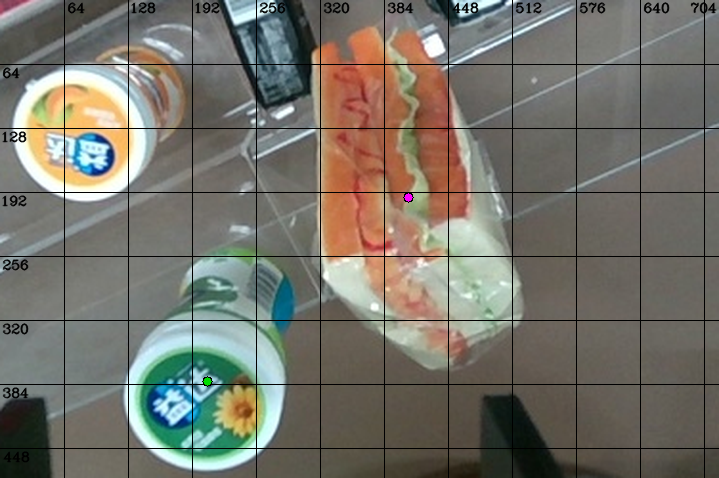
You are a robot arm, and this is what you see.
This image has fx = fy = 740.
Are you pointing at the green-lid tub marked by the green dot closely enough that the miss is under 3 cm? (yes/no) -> no
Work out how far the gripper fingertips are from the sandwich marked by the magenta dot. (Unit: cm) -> My estimate: 8 cm.
